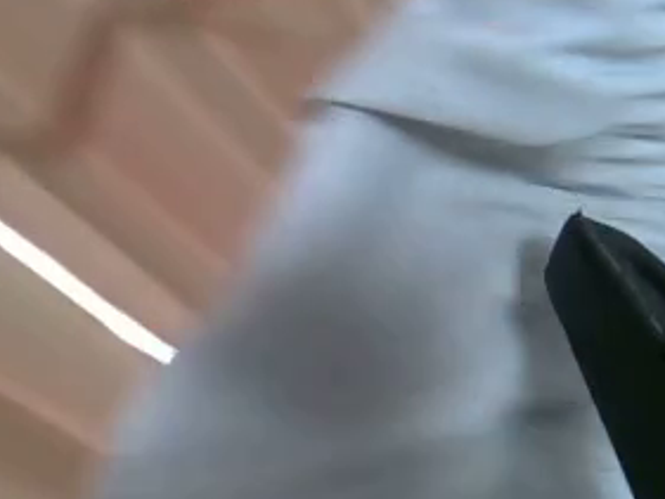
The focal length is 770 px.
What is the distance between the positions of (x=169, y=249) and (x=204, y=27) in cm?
21.3

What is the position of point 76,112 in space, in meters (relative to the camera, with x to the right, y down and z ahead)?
(-0.222, -0.121, 0.650)

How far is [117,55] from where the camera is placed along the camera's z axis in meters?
0.66

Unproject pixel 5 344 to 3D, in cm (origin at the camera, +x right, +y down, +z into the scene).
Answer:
(-29.9, 8.6, 66.9)

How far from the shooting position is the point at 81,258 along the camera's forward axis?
0.66 m

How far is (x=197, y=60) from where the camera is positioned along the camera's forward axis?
711 mm

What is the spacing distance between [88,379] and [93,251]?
0.479 ft

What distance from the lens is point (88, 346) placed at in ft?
2.33

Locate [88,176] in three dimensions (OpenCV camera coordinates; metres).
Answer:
(-0.220, -0.067, 0.675)

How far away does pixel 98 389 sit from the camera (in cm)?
74.7

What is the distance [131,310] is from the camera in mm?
719

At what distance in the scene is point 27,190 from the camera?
1.997 ft

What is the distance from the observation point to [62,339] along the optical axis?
0.69 meters

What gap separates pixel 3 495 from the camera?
2.335ft
